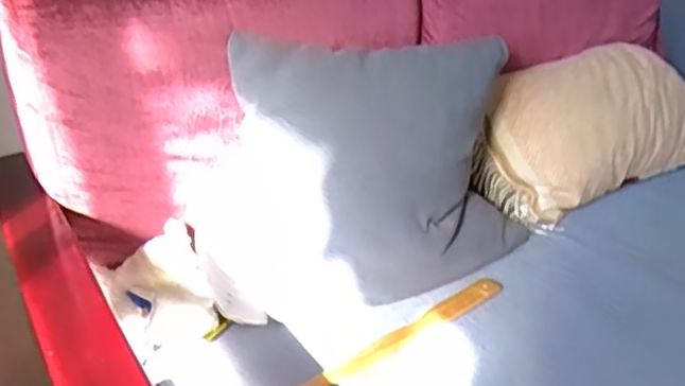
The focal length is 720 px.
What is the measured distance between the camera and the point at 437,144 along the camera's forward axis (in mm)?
981

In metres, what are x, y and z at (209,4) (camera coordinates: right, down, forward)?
(-0.171, -0.241, 0.921)

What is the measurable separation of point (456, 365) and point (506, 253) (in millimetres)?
275

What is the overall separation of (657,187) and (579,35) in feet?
1.06

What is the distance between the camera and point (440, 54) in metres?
1.02

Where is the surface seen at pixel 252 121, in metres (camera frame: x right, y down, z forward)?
(-0.116, -0.093, 0.932)

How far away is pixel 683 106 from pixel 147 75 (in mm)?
943

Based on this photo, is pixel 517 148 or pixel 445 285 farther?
pixel 517 148

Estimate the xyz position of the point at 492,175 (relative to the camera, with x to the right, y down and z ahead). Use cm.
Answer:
(25.2, -2.9, 120.8)

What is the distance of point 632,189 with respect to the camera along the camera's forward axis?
126.7 cm

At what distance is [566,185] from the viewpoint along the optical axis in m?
1.17

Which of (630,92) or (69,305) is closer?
(69,305)

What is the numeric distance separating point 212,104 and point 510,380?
0.52m

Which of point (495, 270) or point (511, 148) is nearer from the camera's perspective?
point (495, 270)

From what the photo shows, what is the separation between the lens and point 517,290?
3.315 feet

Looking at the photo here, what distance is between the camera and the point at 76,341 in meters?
0.64

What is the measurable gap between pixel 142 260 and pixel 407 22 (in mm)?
531

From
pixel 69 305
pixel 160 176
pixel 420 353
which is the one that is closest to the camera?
pixel 69 305

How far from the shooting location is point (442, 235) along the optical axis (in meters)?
0.99

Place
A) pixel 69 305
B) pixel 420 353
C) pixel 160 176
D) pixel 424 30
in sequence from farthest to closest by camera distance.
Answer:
pixel 424 30, pixel 160 176, pixel 420 353, pixel 69 305

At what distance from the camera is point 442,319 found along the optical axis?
944 mm

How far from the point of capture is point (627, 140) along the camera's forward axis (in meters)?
1.20

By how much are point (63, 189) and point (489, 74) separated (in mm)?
601
